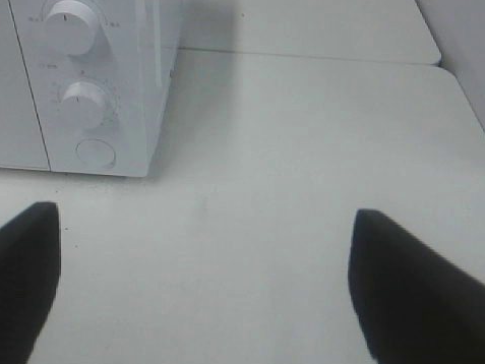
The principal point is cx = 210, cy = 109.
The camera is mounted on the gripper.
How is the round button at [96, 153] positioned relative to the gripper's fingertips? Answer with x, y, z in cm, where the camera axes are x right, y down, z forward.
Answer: (-10.3, 0.9, 33.7)
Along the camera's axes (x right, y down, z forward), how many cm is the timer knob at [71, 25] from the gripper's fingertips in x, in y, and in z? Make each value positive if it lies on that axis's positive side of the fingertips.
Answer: (-9.7, -8.9, 23.5)
